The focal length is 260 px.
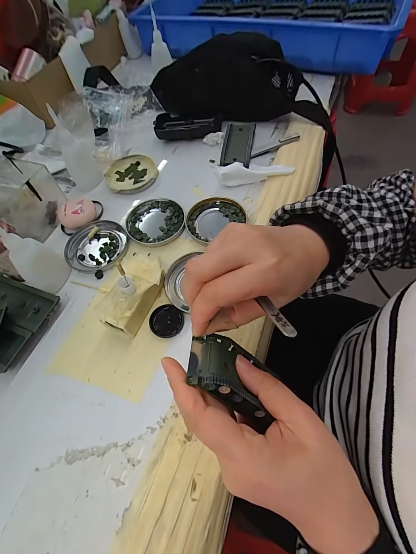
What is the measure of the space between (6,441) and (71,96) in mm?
567

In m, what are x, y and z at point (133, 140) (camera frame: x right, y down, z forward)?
(-0.131, -0.238, 0.451)

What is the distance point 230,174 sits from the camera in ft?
1.189

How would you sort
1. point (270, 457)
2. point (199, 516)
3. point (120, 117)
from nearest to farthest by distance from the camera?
point (270, 457) < point (199, 516) < point (120, 117)

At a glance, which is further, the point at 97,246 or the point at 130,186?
the point at 130,186

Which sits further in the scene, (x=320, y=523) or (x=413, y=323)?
(x=413, y=323)

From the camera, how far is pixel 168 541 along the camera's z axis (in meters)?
0.187

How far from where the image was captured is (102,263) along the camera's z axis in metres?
0.325

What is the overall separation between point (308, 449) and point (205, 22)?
0.706 metres

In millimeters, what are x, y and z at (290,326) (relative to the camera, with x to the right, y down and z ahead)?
(52, 32, 163)

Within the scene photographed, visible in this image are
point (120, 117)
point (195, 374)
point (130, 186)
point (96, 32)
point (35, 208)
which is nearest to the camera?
point (195, 374)

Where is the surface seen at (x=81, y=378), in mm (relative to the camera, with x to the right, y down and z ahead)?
(-126, 101, 256)

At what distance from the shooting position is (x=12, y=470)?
8.86 inches

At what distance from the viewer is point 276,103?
42.6 cm

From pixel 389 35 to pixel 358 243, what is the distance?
46.1 cm

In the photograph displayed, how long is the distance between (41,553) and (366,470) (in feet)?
0.822

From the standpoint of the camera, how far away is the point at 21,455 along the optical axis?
23.0 cm

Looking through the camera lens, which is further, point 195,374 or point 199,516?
point 199,516

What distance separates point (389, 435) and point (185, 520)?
15.9 cm

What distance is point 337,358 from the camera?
0.317 meters

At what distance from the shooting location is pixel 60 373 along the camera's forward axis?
0.261m

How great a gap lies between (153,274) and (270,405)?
16.5cm

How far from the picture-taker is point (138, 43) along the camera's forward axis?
24.09 inches
